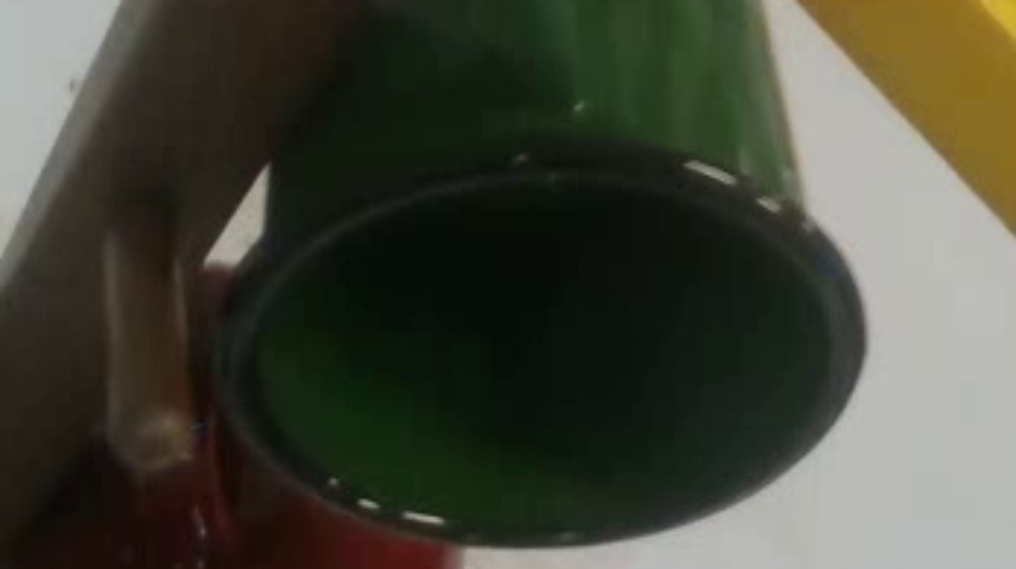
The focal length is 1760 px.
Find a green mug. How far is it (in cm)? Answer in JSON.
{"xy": [538, 307], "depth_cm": 28.8}
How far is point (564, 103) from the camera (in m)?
0.220
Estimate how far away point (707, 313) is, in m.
0.272
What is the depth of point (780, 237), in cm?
23.0
